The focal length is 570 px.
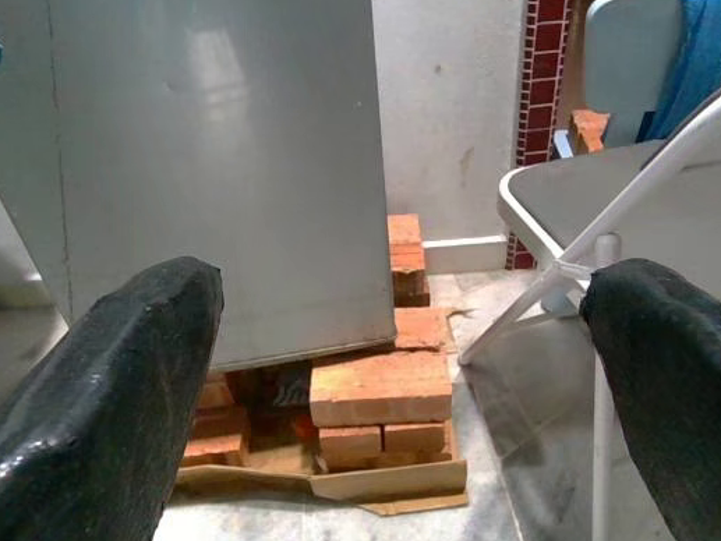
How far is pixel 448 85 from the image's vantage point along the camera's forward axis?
1040 mm

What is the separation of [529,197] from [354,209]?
0.832 ft

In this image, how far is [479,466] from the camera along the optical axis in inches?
35.78

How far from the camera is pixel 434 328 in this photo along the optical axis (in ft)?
2.942

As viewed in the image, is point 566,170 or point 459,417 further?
point 459,417

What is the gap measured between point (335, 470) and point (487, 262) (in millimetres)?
590

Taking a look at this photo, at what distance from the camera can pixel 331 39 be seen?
1.938 ft

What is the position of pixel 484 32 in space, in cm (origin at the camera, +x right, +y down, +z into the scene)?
(22.1, -42.3, 98.6)

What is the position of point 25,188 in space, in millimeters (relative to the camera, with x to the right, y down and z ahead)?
(-383, -94, 642)

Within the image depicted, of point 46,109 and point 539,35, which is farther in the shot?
point 539,35

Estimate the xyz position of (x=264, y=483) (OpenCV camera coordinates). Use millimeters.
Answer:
(-151, 334, 899)

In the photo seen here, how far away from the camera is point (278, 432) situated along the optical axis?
985 millimetres

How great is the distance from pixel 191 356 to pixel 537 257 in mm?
702

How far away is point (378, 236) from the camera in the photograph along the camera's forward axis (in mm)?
749

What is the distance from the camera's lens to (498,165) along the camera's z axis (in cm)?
114.1

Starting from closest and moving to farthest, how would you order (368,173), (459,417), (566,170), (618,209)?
(618,209)
(368,173)
(566,170)
(459,417)

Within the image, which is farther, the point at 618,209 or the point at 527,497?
the point at 527,497

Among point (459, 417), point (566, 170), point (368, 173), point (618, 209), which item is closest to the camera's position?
point (618, 209)

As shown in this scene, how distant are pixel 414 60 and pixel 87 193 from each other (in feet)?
2.036

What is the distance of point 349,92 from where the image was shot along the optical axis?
62.6 centimetres

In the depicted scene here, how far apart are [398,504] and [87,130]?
0.675 m

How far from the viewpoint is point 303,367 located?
109.4cm

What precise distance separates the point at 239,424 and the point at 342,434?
20.1cm
